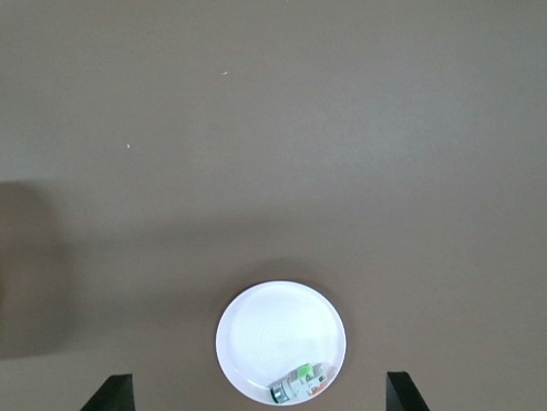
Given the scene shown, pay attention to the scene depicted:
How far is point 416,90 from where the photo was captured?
0.584 metres

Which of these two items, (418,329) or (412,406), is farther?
(418,329)

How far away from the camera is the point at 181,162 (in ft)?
1.991

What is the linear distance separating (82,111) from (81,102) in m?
0.012

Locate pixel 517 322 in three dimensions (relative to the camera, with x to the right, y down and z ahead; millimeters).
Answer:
(355, 170, 599)

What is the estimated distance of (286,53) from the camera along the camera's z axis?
58.9cm

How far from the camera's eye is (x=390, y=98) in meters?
0.586

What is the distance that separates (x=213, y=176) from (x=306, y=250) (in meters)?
0.167

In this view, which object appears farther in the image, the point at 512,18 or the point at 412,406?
the point at 512,18

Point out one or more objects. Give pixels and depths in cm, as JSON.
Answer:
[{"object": "pink plate", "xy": [276, 329], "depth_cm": 61.3}]

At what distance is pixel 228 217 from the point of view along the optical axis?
23.98 inches

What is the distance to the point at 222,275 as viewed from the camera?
2.019 feet

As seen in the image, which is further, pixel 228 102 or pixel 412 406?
pixel 228 102

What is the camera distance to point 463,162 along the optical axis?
0.587 m

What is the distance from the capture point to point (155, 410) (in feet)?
2.081

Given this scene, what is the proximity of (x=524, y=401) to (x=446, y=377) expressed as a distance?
0.405 ft

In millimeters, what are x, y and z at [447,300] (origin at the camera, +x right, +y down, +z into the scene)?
(251, 137, 602)

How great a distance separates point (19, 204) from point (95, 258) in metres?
0.133
